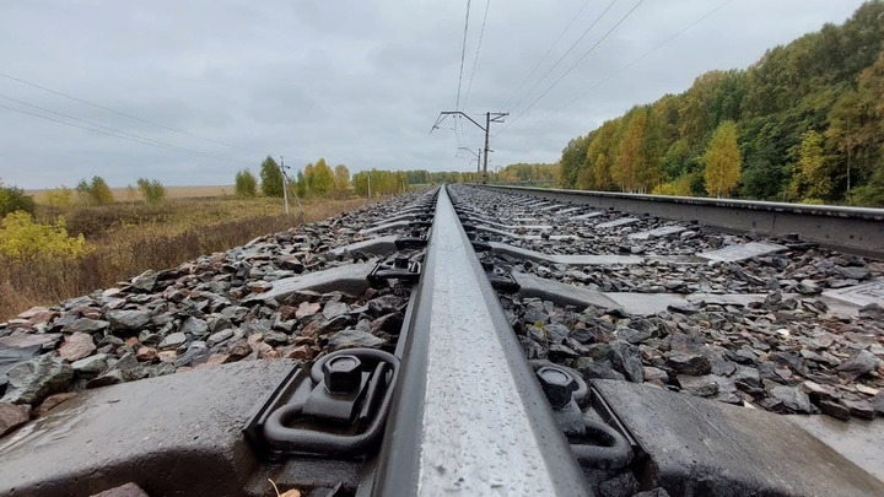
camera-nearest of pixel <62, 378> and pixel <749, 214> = pixel <62, 378>
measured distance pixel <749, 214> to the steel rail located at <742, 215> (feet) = 0.1
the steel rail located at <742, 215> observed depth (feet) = 8.4
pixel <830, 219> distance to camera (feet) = 7.8
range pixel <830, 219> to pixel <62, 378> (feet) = 11.4
